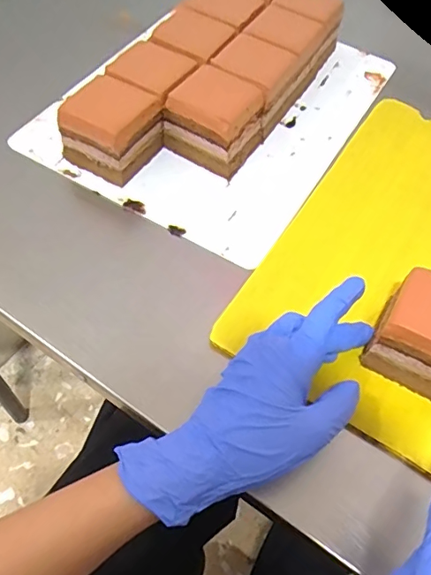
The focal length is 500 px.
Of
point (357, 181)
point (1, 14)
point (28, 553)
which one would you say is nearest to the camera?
point (28, 553)

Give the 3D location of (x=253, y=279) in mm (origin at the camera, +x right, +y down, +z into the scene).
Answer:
(29, -6, 373)

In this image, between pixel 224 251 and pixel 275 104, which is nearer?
pixel 224 251

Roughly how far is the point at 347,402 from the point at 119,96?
0.28m

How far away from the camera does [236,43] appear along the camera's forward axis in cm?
45.4

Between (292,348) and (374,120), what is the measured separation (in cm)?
30.2

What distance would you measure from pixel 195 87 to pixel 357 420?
28.4 cm

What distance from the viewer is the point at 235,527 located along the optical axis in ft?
3.11

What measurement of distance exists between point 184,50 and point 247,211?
14.4cm

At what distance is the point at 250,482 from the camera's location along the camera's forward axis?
25.8cm

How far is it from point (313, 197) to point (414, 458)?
8.86 inches

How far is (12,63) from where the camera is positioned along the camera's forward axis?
2.046 feet

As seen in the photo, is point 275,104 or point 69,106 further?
point 275,104

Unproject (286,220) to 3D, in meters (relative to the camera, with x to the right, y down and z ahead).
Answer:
(0.059, -0.055, 0.412)

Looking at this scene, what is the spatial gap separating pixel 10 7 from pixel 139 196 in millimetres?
323

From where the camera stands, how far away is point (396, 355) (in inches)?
12.45

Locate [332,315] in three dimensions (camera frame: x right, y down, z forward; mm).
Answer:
(71, 17, 299)

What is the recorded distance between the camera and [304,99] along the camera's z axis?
504mm

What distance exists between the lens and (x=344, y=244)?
0.40 meters

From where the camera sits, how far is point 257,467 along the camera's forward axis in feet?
0.84

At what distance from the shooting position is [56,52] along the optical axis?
0.66 m

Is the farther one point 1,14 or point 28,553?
point 1,14

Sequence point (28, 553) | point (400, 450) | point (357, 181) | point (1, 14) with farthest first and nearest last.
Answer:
point (1, 14), point (357, 181), point (400, 450), point (28, 553)
